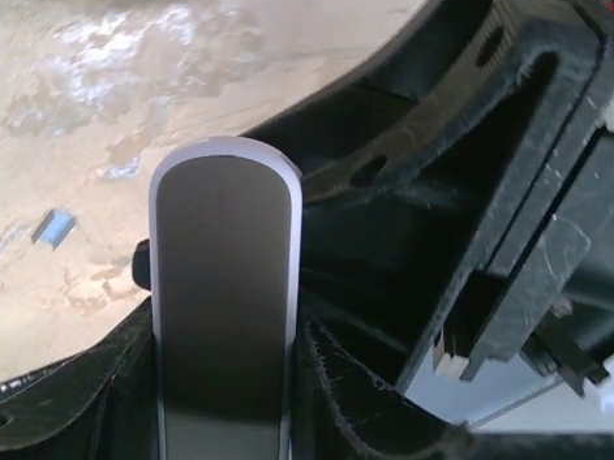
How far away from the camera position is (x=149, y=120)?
27.3 cm

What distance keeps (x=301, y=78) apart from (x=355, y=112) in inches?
5.65

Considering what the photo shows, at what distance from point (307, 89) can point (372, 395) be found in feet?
0.820

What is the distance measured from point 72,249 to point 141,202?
0.155 feet

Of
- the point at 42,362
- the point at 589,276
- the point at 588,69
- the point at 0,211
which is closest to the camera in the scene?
the point at 588,69

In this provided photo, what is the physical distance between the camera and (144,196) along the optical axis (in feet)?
0.998

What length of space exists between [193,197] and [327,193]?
0.124ft

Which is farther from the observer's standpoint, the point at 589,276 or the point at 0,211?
the point at 0,211

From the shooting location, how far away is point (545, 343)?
417 mm

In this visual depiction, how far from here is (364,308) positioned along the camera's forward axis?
14.6 centimetres

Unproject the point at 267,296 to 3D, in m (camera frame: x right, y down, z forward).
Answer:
(-0.008, 0.013, 0.109)

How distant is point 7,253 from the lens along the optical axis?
0.286 metres

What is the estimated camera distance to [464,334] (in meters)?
0.146

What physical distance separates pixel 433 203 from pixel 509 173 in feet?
0.060

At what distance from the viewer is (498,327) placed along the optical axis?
0.454 feet

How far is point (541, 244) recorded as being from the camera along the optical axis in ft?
0.391

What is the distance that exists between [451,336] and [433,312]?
0.064ft

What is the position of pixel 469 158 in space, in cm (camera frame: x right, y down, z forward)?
(3.2, -1.4, 11.5)

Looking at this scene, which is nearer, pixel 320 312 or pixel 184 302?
pixel 184 302

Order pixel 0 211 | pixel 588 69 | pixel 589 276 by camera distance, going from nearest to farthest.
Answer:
pixel 588 69 → pixel 589 276 → pixel 0 211

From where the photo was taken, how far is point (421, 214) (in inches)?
4.96

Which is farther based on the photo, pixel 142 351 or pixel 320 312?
pixel 320 312

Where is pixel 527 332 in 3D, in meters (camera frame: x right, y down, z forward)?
(0.052, 0.025, 0.139)
